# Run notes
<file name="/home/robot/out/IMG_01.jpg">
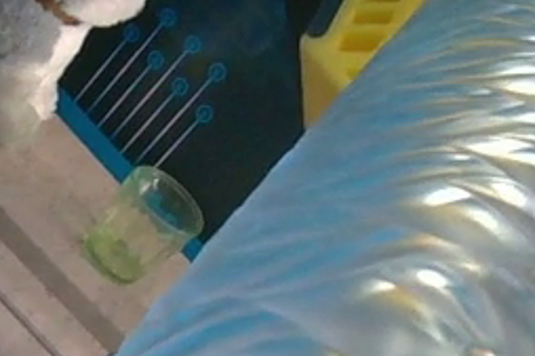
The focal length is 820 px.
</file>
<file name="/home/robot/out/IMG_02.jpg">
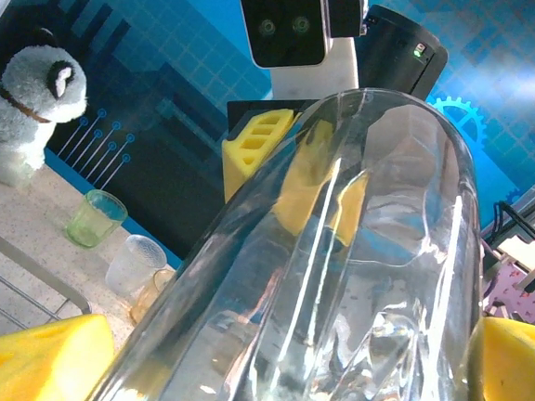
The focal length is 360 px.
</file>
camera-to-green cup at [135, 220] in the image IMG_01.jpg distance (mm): 657
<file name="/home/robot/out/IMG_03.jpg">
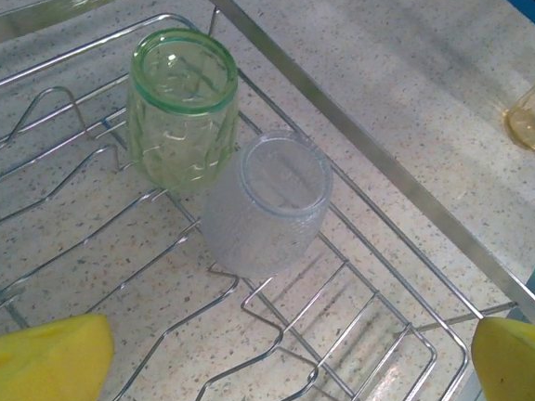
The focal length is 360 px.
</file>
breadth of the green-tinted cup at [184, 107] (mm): 59
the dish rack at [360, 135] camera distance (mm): 196
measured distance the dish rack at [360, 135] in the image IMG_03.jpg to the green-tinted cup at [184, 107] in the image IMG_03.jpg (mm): 93
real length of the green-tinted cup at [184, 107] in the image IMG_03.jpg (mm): 100
